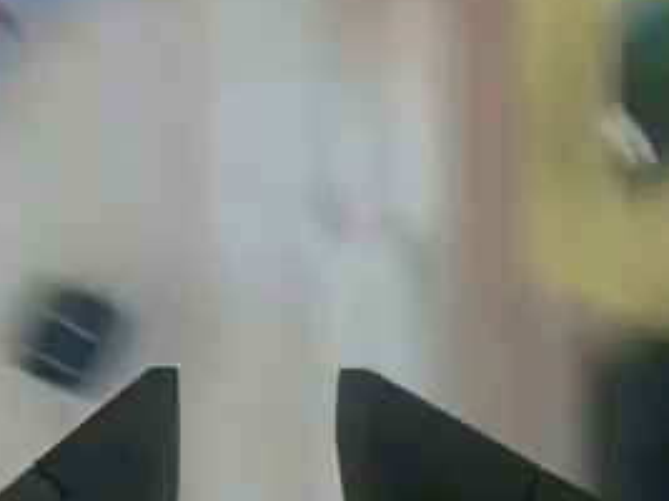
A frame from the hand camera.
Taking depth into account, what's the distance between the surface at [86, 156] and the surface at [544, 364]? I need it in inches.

7.6

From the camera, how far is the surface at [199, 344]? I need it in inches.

12.0

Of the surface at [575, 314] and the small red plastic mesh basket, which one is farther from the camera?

Small red plastic mesh basket not visible.

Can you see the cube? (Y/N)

Y.

